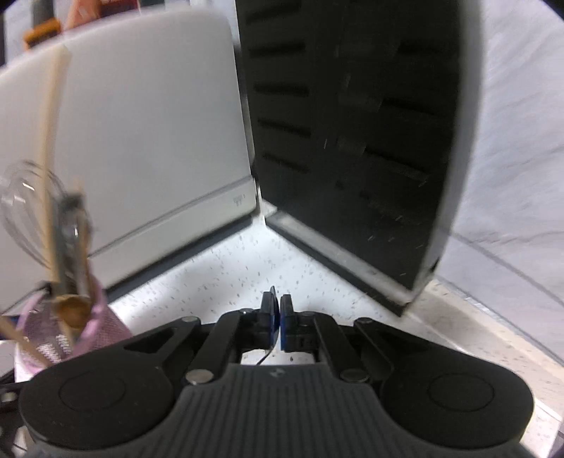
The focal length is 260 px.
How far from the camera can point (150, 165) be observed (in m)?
0.225

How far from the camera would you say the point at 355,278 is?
192 mm

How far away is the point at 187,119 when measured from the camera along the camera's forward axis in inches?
8.96

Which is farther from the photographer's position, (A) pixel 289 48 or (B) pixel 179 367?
(A) pixel 289 48

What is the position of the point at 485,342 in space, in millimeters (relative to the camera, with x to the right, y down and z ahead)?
(169, 86, 151)

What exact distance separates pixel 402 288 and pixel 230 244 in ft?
0.687

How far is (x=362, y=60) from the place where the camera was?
0.341ft

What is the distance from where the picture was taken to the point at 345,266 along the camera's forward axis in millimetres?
198

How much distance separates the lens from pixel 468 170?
12.9 cm

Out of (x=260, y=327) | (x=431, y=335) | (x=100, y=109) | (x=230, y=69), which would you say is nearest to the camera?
(x=260, y=327)

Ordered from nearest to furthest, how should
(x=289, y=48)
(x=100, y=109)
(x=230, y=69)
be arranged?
(x=289, y=48), (x=100, y=109), (x=230, y=69)

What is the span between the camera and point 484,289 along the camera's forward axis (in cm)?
15.3

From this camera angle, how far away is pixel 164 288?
0.884 feet

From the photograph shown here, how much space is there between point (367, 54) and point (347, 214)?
10.2 centimetres

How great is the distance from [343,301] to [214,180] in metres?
0.186

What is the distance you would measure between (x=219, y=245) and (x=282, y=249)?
0.258ft

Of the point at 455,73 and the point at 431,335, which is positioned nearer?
the point at 455,73

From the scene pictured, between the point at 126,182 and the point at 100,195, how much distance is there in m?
0.029

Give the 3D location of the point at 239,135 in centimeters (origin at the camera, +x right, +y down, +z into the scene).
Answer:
(-4.3, -11.4, 27.7)

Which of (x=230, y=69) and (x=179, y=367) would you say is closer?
(x=179, y=367)

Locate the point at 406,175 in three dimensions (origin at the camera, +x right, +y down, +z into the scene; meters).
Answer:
(0.066, -0.032, 0.120)

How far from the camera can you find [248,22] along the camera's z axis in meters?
0.141

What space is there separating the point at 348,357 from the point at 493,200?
0.144 m
